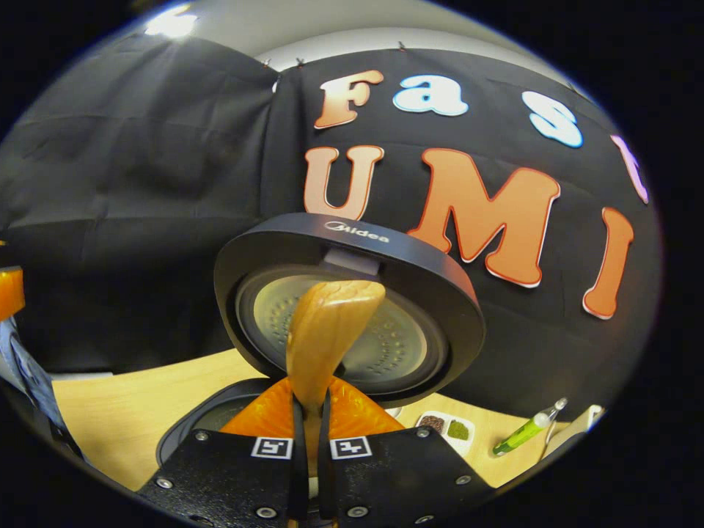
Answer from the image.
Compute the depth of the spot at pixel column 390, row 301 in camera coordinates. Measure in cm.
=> 13.7 cm.
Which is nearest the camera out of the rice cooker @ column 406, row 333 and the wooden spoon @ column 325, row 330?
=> The wooden spoon.
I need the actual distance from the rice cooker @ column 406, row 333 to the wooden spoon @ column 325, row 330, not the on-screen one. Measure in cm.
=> 9.6 cm.
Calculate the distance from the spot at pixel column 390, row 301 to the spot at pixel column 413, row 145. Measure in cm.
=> 63.6 cm.
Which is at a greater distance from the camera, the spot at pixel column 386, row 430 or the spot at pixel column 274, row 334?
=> The spot at pixel column 274, row 334.
